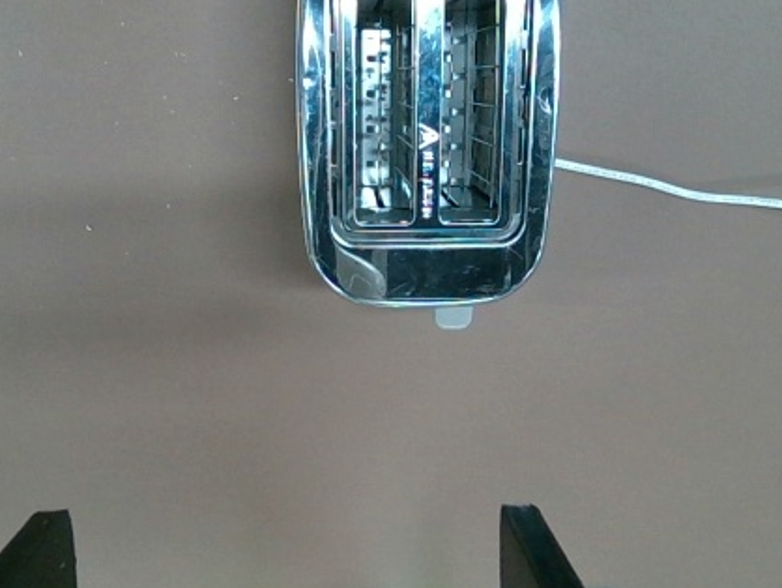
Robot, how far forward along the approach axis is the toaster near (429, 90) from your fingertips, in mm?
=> It's 273 mm.
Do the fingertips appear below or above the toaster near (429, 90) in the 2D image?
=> The fingertips appear below the toaster near (429, 90) in the 2D image.
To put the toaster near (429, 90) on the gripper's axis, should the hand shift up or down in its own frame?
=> Move the gripper up.
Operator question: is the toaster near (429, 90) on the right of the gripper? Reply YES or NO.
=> YES.
